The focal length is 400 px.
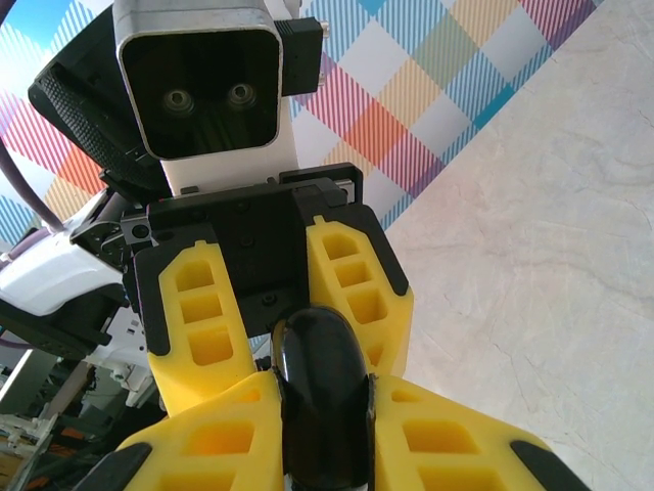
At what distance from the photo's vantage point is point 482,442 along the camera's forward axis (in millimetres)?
62

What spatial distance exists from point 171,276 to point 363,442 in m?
0.074

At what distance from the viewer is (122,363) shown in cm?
47.0

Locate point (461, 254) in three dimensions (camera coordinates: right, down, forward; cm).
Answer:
(19.7, 1.0, 56.7)

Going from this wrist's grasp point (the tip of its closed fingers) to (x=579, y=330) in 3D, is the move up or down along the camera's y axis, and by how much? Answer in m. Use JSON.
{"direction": "down", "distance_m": 0.047}

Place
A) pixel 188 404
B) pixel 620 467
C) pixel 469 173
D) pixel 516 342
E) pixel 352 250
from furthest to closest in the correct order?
pixel 469 173 → pixel 516 342 → pixel 620 467 → pixel 352 250 → pixel 188 404

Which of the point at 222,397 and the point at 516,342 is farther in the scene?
the point at 516,342

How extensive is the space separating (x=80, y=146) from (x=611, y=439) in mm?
429

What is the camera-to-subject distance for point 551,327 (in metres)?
0.410

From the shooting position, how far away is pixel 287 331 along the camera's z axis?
0.088 m

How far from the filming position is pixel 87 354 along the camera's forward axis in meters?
0.428

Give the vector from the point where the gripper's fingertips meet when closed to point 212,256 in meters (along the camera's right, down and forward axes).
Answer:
(-0.036, -0.032, 0.034)

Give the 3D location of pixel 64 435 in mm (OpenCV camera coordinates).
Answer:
(-2022, 1480, 3126)

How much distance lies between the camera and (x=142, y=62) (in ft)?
0.329

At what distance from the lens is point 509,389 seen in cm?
41.2

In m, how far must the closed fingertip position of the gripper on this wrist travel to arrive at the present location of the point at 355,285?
0.039

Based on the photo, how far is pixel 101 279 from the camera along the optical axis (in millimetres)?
306

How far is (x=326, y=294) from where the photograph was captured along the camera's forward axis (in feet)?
0.408

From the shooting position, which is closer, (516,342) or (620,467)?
(620,467)

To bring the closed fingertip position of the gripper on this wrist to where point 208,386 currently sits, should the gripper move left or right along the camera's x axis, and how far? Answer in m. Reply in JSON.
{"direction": "left", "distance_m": 0.030}

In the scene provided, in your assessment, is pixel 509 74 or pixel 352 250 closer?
pixel 352 250

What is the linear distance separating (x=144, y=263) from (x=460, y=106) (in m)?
0.721

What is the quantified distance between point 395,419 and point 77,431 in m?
3.942

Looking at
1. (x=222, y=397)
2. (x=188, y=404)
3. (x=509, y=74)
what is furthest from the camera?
(x=509, y=74)

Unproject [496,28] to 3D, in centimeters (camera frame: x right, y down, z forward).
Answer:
(29.2, -36.6, 66.7)

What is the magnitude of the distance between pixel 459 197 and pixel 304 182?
1.751 feet

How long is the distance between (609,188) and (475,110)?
1.138 ft
